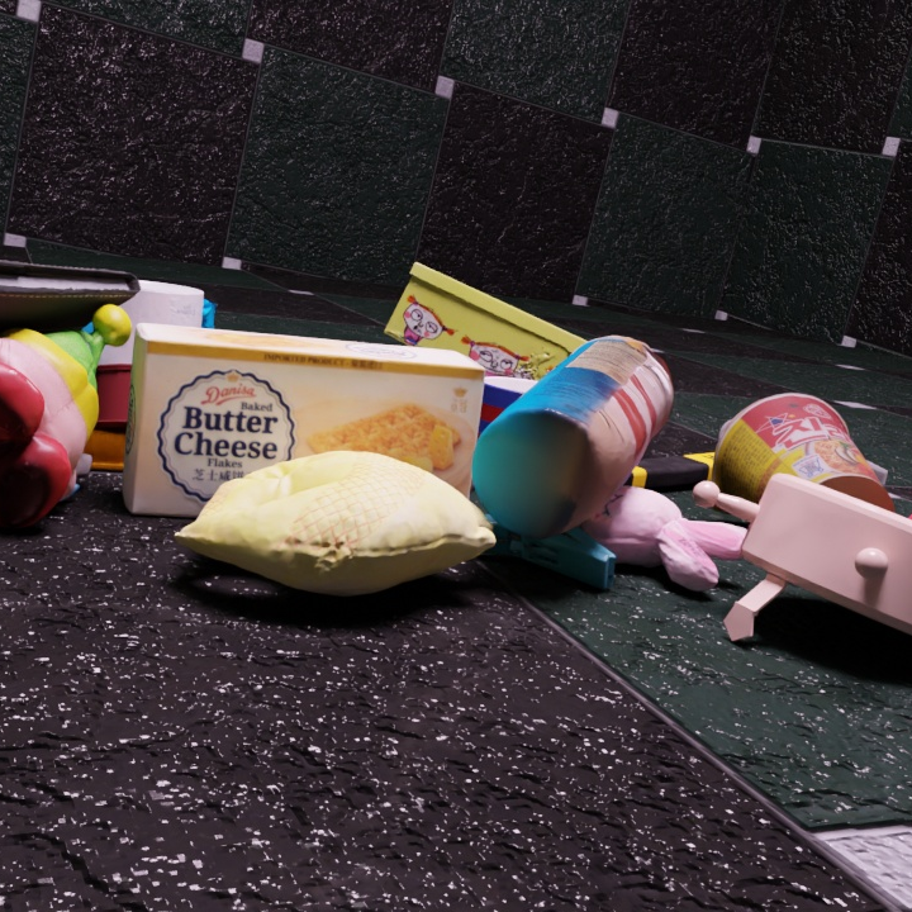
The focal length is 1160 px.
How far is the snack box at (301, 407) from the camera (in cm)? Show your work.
Edge pixels: (127, 414), (477, 437)
Physical size ≈ 21.2 cm
Size in pixels = √((477 − 127)² + (437 − 414)²) = 351 px
Distance = focal length × physical size / size in pixels = 1160 × 21.2 / 351 = 70.1 cm
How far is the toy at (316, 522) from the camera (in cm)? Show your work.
Edge pixels: (175, 534), (494, 534)
Physical size ≈ 16.4 cm
Size in pixels = 494 − 175 = 319 px
Distance = focal length × physical size / size in pixels = 1160 × 16.4 / 319 = 59.6 cm
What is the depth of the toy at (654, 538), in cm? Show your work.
Edge pixels: (607, 503), (740, 558)
Physical size ≈ 8.4 cm
Size in pixels = √((740 − 607)² + (558 − 503)²) = 144 px
Distance = focal length × physical size / size in pixels = 1160 × 8.4 / 144 = 67.7 cm
